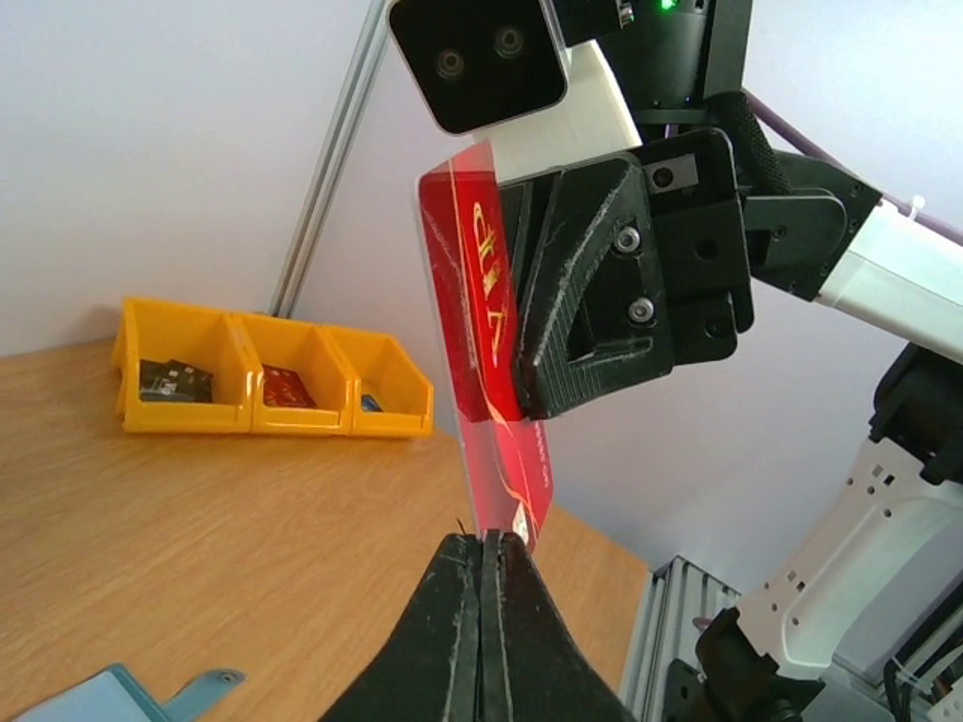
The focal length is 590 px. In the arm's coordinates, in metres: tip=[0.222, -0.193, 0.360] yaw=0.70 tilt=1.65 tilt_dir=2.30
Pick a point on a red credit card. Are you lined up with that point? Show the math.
Red credit card: at (506, 447)
Going straight down, the gripper lands at: (480, 565)
Error right in the picture ≈ 0.001 m
Error up in the picture ≈ 0.021 m
Picture right, in the arm's axes = (cos(yaw), sin(yaw)) = (cos(0.70), sin(0.70)) = (0.765, 0.644)
Picture up, in the arm's axes = (-sin(yaw), cos(yaw)) = (-0.644, 0.765)
Move = error right × picture right + error up × picture up = 0.001 × (0.765, 0.644) + 0.021 × (-0.644, 0.765) = (-0.013, 0.017) m
Target = tip + move = (0.222, -0.193) + (-0.013, 0.017) = (0.209, -0.176) m
Length of the move = √((-0.013)² + 0.017²) = 0.021 m
Lined up (within 0.02 m)? 0.021 ≥ 0.02, so no
